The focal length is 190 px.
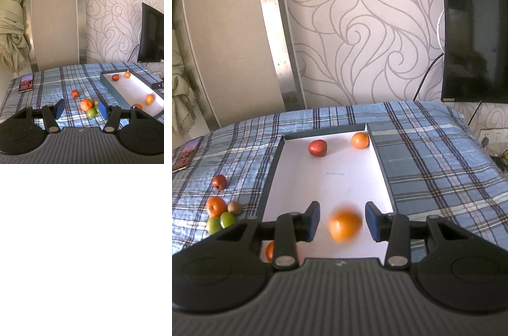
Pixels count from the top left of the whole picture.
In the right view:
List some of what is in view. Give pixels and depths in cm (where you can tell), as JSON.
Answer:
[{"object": "wall socket", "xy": [499, 134], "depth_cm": 69.1}, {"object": "red fruit", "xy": [318, 147], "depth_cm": 34.8}, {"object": "blurred orange", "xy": [345, 225]}]

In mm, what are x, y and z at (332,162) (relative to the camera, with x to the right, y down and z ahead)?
(-13, -9, 348)

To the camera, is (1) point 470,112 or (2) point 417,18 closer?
(2) point 417,18

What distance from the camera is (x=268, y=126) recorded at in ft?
1.540

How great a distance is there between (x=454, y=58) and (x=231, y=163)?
0.669 metres

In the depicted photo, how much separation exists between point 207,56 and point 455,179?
2.454 ft

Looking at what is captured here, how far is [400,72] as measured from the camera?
550mm

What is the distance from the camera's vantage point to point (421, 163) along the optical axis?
0.321 meters

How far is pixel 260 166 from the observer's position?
1.212ft

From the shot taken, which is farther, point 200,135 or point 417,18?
point 200,135

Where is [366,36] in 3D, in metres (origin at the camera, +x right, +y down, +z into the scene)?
(0.078, -0.394, 0.474)

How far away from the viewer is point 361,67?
0.546 metres

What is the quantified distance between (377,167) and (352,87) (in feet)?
1.290

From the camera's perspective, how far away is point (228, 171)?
37.6 centimetres

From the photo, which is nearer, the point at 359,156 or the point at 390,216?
the point at 390,216

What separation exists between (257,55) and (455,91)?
626 mm

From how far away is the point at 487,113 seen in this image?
2.042ft

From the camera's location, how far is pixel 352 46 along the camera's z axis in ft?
1.637
